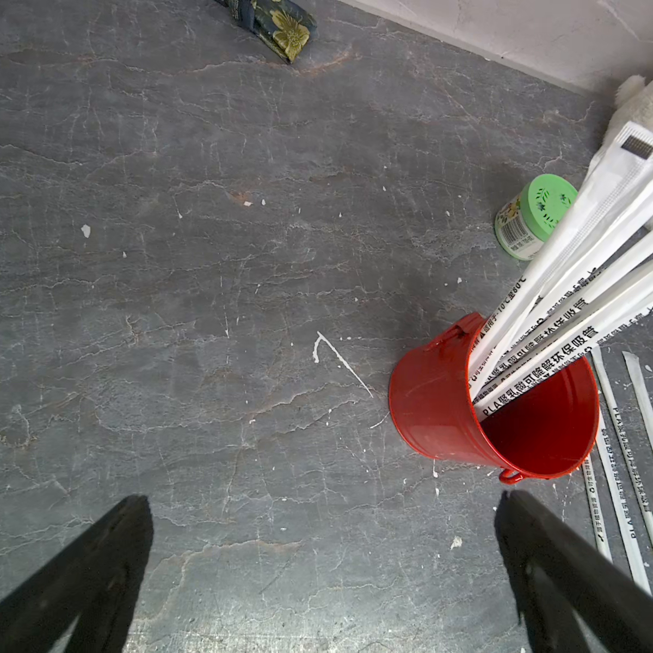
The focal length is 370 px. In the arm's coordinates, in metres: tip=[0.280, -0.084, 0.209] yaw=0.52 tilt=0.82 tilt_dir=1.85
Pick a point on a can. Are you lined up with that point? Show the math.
Can: at (442, 395)
Where the gripper would land, going straight down: (262, 470)
Gap right in the image ≈ 0.105 m
Gap up in the image ≈ 0.044 m
Image right, in the arm's axes = (cos(yaw), sin(yaw)) = (cos(0.52), sin(0.52)) = (0.868, 0.497)
Image up, in the arm's axes = (-sin(yaw), cos(yaw)) = (-0.497, 0.868)
Move = gap right × image right + gap up × image up = 0.105 × (0.868, 0.497) + 0.044 × (-0.497, 0.868) = (0.069, 0.090) m
Target = tip + move = (0.280, -0.084) + (0.069, 0.090) = (0.349, 0.006) m
Distance to move = √(0.069² + 0.090²) = 0.113 m
Lined up (within 0.02 m)? 0.113 ≥ 0.02, so no
